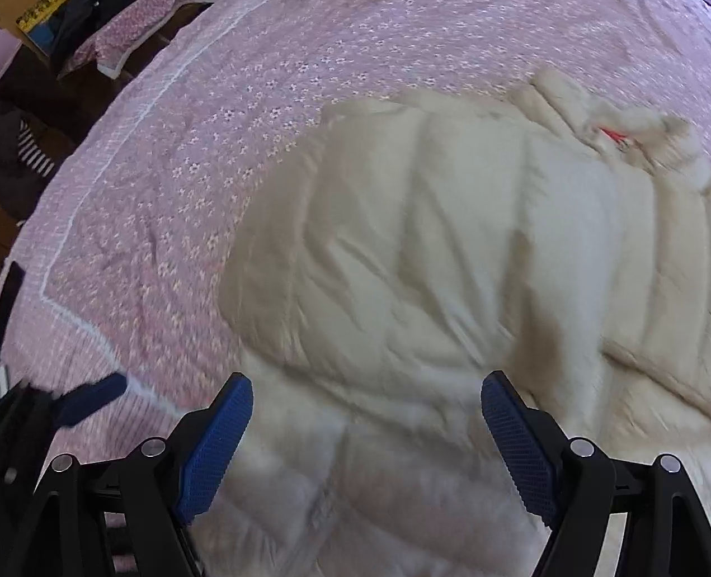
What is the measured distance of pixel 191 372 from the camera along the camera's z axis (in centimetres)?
24.0

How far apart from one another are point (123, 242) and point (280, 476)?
29.1 cm

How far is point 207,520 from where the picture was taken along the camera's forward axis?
0.613ft

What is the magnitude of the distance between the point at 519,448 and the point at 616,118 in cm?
28.5

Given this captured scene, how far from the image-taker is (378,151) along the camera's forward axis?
0.688 feet

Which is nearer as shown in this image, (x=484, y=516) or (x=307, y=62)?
(x=484, y=516)

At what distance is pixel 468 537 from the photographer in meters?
0.151

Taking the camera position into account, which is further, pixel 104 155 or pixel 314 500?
pixel 104 155

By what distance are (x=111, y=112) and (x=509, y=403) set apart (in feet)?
2.409

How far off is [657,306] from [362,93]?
320 millimetres

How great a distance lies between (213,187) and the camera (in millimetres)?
309

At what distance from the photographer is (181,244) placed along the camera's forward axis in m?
0.292

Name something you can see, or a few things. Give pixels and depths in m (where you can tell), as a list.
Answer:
- jacket [452,287]: 0.189 m
- cloth-covered stand [143,18]

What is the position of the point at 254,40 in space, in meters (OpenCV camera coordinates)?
(-0.161, -0.392, 0.438)

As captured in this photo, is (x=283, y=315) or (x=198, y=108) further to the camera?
(x=198, y=108)

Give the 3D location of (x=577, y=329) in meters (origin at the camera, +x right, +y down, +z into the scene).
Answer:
(0.125, 0.023, 0.169)

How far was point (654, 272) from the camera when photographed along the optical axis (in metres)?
0.173

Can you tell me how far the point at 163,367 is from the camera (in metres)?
0.249
